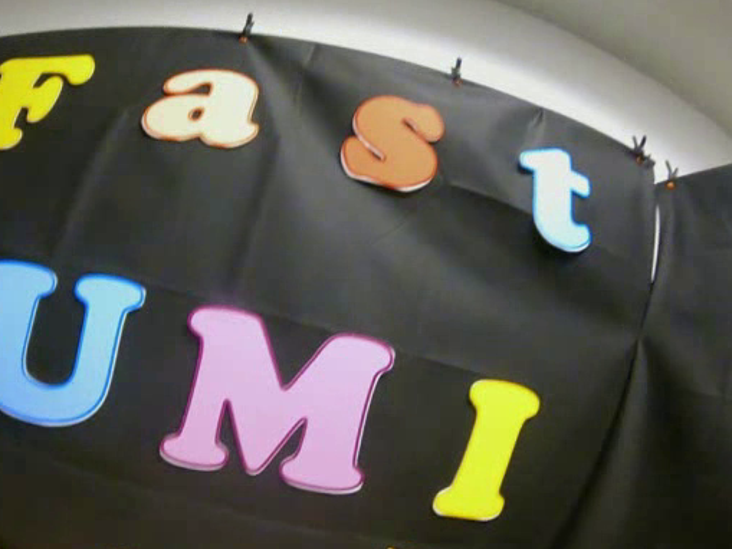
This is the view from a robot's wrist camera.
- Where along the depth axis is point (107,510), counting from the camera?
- 622mm
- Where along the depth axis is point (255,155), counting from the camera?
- 851mm
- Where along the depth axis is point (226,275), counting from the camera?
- 779mm
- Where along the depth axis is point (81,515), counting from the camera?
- 609mm
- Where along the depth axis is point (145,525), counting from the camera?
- 630mm
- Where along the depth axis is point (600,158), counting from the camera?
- 1054mm
